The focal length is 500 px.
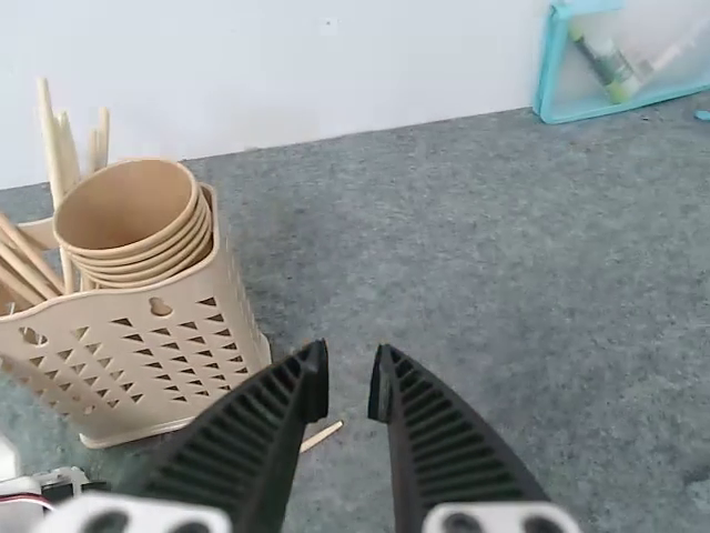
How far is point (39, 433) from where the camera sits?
38.1 cm

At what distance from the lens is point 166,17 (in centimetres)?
41.8

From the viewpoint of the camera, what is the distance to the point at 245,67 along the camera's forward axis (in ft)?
1.537

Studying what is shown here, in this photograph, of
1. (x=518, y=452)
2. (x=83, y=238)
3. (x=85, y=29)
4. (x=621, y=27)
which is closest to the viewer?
(x=83, y=238)

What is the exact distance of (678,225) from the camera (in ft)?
1.524

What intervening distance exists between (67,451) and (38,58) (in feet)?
1.067

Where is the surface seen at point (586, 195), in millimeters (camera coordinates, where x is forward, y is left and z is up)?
(488, -214, 69)

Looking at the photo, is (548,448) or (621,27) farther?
(621,27)

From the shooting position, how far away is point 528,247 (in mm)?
457

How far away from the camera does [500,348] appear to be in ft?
1.317

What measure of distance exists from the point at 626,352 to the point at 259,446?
15.07 inches

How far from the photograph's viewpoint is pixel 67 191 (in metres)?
0.268

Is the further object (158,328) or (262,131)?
(262,131)

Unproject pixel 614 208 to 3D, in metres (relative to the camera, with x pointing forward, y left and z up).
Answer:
(0.478, -0.236, 0.056)

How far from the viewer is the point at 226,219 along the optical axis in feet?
1.609

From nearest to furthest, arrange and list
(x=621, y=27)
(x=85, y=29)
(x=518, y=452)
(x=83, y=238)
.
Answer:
1. (x=83, y=238)
2. (x=518, y=452)
3. (x=85, y=29)
4. (x=621, y=27)

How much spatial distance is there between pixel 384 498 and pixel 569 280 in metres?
0.238

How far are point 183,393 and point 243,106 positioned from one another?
0.299m

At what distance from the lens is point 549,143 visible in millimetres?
528

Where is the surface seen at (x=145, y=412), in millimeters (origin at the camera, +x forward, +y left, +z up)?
(342, 150, -99)

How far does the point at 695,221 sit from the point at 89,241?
0.496 meters

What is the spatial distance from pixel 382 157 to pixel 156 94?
0.741ft

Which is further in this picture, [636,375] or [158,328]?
[636,375]
